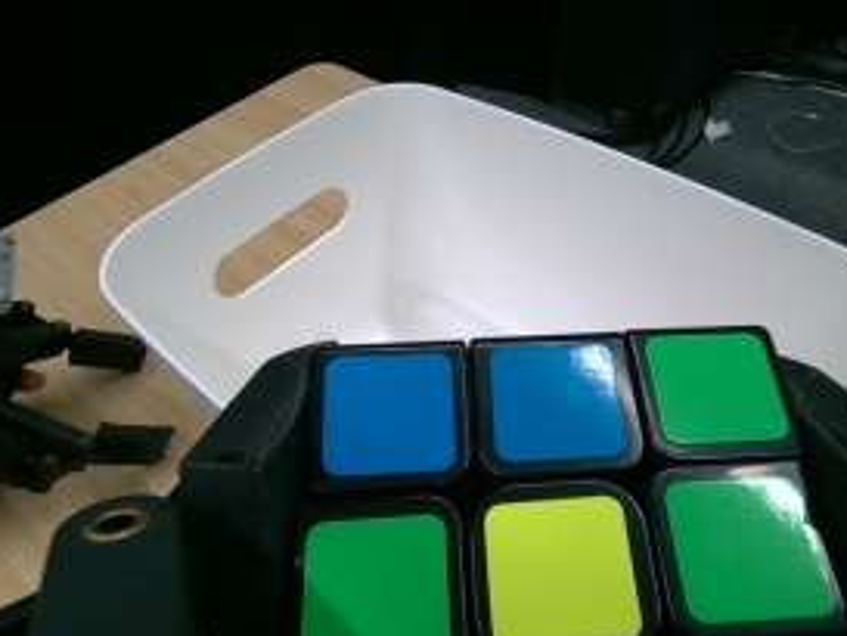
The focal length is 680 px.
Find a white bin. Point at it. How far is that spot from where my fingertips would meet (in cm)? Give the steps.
Where the fingertips would meet: at (532, 411), depth ≈ 11.2 cm
White bin: at (510, 234), depth ≈ 34.8 cm
Forward = object depth - fingertip depth = 34.8 - 11.2 = 23.6 cm
Right of the fingertips ≈ 0.7 cm
Down from the fingertips ≈ -7.8 cm
Total distance = sqrt(forward^2 + right^2 + down^2) = sqrt(23.6^2 + 0.7^2 + (-7.8)^2) = 24.9 cm
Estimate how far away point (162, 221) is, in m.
0.28
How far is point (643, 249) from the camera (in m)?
0.30
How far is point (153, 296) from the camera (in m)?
0.29
